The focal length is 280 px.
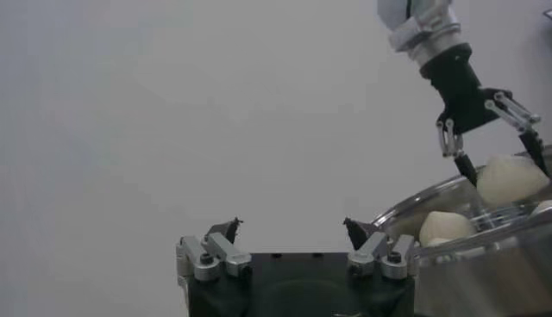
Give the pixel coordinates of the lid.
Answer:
(483, 250)

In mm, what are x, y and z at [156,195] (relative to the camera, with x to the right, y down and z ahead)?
(-271, 79, 635)

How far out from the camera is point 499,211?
42.3 centimetres

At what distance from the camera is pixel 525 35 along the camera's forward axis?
2.709ft

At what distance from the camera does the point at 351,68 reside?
0.735m

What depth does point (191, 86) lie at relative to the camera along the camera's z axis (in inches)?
26.63

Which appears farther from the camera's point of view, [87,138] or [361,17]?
[361,17]

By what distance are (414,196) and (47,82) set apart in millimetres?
805

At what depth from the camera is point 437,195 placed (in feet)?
1.575

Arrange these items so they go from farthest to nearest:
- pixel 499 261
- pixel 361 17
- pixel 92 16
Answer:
pixel 361 17
pixel 92 16
pixel 499 261

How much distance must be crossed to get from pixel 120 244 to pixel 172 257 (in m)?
0.115

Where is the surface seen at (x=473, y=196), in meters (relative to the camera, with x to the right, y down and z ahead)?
(0.319, 0.060, 0.456)

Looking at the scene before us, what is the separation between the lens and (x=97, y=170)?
62.6cm

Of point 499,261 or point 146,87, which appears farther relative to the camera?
point 146,87

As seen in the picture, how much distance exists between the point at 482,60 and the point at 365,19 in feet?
1.168

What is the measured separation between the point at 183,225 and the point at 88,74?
41.0 cm

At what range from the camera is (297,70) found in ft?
2.350

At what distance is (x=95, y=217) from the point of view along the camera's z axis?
615 millimetres
